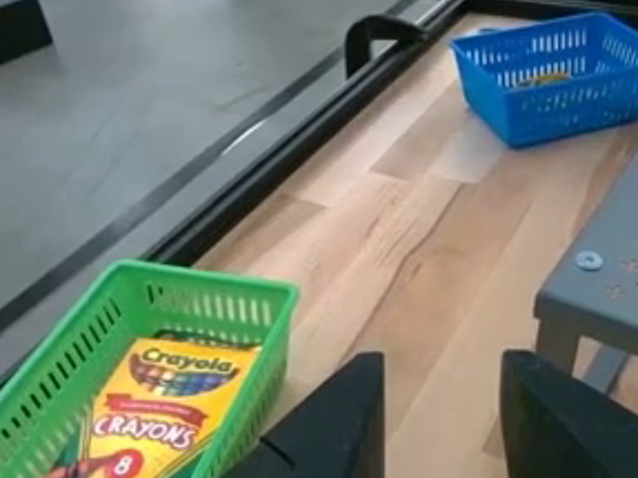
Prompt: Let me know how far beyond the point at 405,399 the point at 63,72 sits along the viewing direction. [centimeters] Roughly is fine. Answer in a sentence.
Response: Along the optical axis, the point at 63,72 is offset behind the point at 405,399 by 255 centimetres.

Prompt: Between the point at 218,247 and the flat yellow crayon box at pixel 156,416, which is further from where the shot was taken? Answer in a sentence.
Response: Between the flat yellow crayon box at pixel 156,416 and the point at 218,247, the more distant from the lens is the point at 218,247.

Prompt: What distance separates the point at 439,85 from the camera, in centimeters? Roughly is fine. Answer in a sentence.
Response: From the lens, the point at 439,85 is about 66 centimetres away.

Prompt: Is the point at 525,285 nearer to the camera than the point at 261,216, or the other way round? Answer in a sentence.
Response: Comparing the point at 261,216 and the point at 525,285, the smaller distance from the camera belongs to the point at 525,285.

